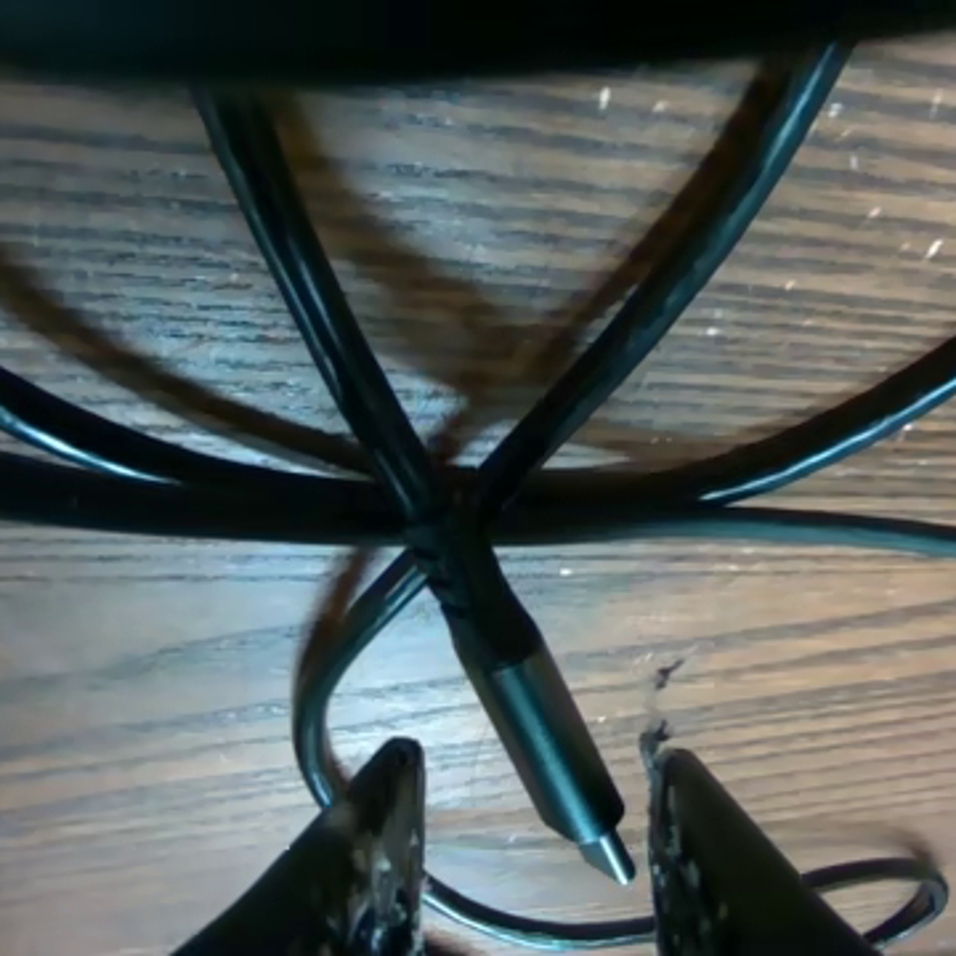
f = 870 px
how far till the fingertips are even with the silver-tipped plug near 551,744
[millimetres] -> Approx. 11 millimeters
